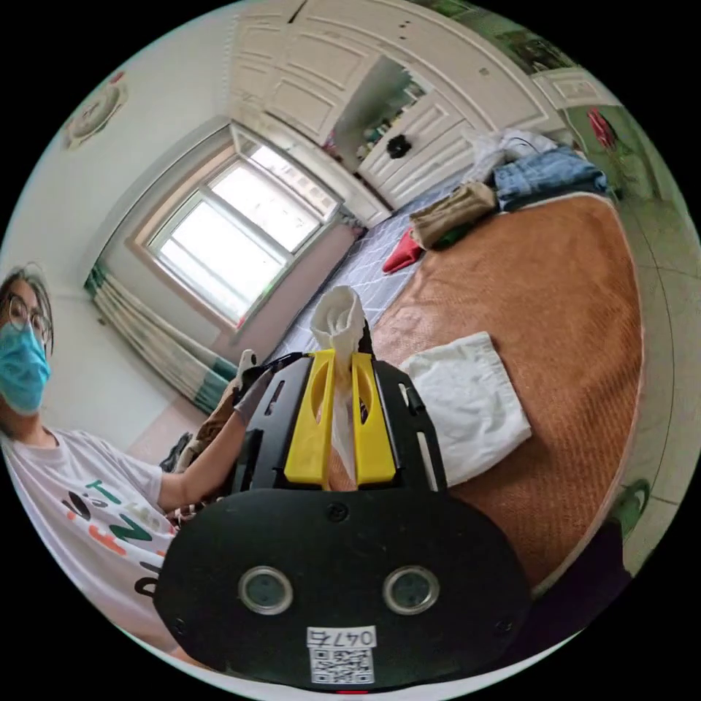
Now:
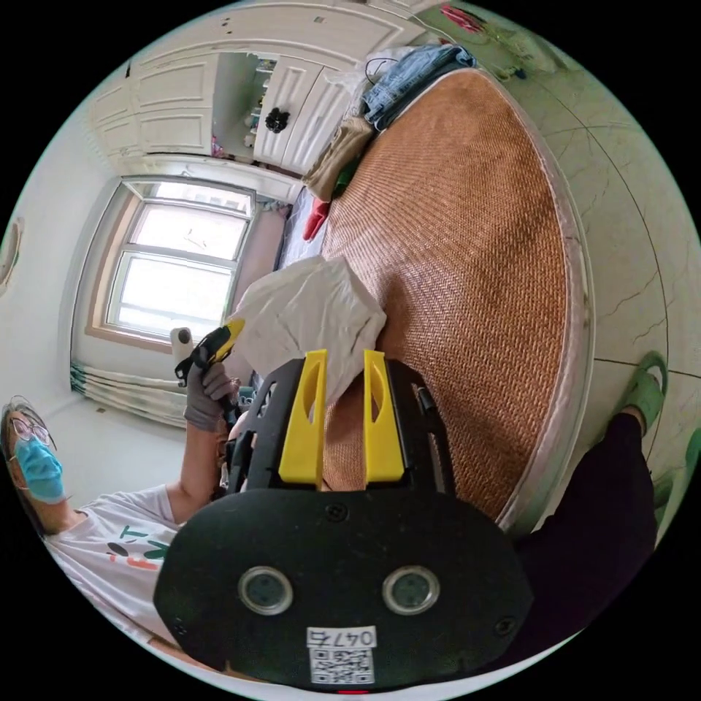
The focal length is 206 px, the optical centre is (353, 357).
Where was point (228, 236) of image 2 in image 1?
[297, 229]
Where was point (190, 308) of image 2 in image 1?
[232, 276]
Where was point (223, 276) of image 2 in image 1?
[276, 263]
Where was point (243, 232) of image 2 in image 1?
[312, 232]
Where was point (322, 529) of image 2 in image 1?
on the gripper
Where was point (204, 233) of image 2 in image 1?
[277, 215]
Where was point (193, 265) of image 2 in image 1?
[253, 239]
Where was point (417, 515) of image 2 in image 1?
on the gripper
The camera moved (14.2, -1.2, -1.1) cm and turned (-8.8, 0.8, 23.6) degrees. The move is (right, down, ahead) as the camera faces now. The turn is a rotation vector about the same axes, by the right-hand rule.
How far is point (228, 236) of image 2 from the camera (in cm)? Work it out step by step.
Match in image 1: (297, 229)
Lens distortion: too large to triangulate
Depth: about 179.8 cm
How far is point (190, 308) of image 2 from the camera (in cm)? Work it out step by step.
Match in image 1: (232, 276)
Lens distortion: too large to triangulate
Depth: about 179.4 cm
